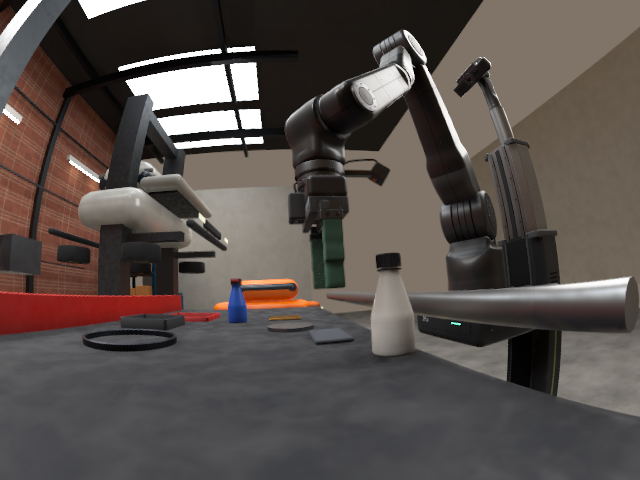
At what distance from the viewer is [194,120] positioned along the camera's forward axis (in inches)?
268.97

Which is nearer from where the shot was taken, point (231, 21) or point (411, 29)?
point (231, 21)

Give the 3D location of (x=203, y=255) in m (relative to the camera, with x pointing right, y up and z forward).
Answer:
(-1.957, -0.260, 4.361)

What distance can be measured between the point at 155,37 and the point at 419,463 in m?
6.446

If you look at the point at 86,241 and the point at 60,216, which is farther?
the point at 60,216

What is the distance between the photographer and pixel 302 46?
4.774 m

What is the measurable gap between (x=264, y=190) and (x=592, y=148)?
10.074m

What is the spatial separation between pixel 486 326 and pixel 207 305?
8.455 meters

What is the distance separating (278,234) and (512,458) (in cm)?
851.3

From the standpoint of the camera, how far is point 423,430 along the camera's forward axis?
0.119 meters

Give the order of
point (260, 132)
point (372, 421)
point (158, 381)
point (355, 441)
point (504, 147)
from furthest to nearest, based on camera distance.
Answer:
point (260, 132) > point (504, 147) > point (158, 381) > point (372, 421) > point (355, 441)

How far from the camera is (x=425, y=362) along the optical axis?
247 millimetres

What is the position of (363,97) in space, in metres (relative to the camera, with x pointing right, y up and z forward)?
(0.055, 0.180, 0.314)

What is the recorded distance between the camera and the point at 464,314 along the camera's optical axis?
0.259 meters

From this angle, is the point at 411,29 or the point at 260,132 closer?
the point at 411,29

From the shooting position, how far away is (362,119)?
32.5 cm

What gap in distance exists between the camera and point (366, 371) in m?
0.244

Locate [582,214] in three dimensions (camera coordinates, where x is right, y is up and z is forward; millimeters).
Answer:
(7349, 714, 5237)

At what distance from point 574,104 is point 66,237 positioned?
11725 millimetres

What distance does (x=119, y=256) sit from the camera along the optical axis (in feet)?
8.481

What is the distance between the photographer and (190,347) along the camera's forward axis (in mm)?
365

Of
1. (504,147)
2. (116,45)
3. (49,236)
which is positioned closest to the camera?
(504,147)

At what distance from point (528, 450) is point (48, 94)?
7.657m
